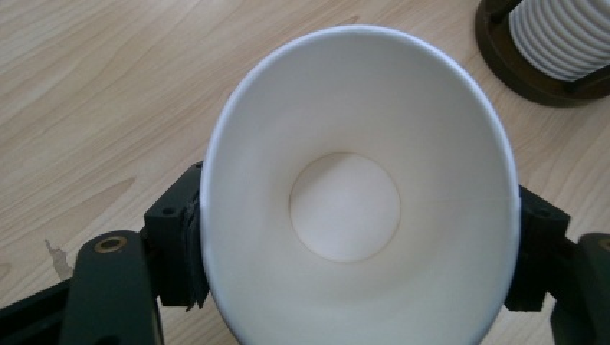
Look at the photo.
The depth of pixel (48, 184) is 6.6 inches.
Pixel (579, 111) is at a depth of 8.2 inches.
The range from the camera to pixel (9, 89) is 7.1 inches.
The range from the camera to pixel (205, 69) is 7.6 inches.
